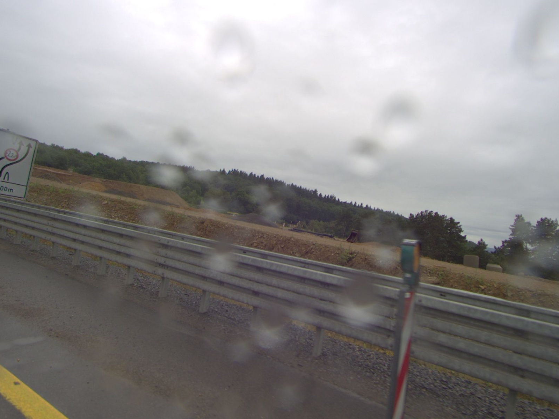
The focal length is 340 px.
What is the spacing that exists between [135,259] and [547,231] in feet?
274

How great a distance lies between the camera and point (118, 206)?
20819 mm

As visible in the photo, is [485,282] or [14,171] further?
[14,171]

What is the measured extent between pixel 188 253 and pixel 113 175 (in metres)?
9.24

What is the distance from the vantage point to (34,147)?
12.1 m

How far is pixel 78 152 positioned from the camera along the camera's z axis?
41.5 ft

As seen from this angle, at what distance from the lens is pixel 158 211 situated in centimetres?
1938

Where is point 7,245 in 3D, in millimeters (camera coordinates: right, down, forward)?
(-6669, 857, 8661)

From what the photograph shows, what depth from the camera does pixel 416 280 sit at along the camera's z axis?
10.8 meters

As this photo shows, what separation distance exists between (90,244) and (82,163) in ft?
22.8

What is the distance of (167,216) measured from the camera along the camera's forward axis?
1827 cm

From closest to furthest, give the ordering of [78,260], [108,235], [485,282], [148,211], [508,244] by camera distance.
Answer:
[108,235]
[78,260]
[485,282]
[148,211]
[508,244]

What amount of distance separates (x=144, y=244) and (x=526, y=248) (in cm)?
8469

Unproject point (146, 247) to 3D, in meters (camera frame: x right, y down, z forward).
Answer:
(-2.28, 0.64, 6.00)

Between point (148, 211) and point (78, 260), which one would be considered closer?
point (78, 260)

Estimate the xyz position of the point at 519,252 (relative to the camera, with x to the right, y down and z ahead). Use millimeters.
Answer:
(50484, 8729, 70702)

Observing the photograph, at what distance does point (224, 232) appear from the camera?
15968 millimetres

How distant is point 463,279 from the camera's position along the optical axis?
33.5 ft

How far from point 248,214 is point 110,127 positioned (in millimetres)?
23874

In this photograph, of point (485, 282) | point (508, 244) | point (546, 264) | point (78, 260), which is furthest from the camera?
point (508, 244)

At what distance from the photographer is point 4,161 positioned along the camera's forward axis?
11406mm

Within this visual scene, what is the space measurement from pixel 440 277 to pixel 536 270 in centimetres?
8051

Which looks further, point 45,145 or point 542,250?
point 542,250
